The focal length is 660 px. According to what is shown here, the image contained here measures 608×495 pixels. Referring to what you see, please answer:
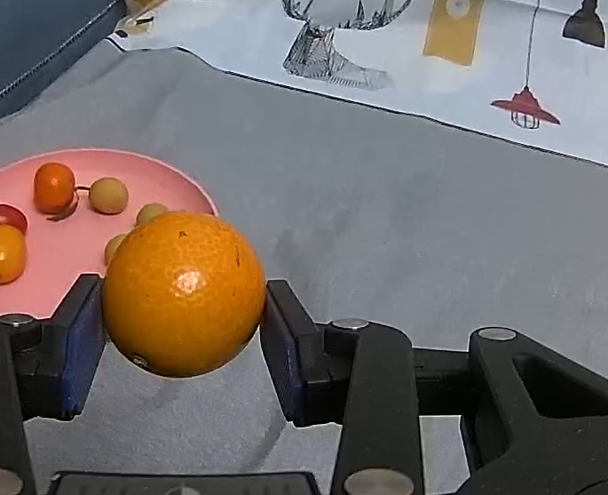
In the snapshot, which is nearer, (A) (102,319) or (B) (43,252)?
(A) (102,319)

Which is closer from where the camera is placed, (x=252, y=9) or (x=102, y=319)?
(x=102, y=319)

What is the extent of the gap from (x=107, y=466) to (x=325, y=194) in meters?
0.297

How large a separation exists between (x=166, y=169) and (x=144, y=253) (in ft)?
1.327

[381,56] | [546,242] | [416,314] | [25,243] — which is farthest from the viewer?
[381,56]

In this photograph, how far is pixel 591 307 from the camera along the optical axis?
0.484m

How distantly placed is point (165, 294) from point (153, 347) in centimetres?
1.0

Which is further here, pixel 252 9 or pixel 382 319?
pixel 252 9

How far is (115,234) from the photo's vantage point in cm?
48.3

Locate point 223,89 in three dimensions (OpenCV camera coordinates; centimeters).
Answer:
(-8.1, -16.0, 65.8)

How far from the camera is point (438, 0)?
738 mm

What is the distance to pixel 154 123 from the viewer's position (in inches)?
23.53

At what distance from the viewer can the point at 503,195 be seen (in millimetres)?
580

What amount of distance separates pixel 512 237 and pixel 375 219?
0.118 meters

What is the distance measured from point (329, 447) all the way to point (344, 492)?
323 mm

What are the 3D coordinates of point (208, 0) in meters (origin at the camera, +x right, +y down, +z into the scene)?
(-0.116, -0.307, 0.784)

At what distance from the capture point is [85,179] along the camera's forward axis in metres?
0.512

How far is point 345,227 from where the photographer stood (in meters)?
0.530

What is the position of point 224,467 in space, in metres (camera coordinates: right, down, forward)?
(-0.041, 0.125, 0.360)

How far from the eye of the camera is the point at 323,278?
1.583ft

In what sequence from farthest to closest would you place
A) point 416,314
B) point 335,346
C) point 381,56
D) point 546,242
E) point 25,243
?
point 381,56, point 546,242, point 416,314, point 25,243, point 335,346

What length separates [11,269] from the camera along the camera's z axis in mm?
419

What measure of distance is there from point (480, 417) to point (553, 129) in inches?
25.57
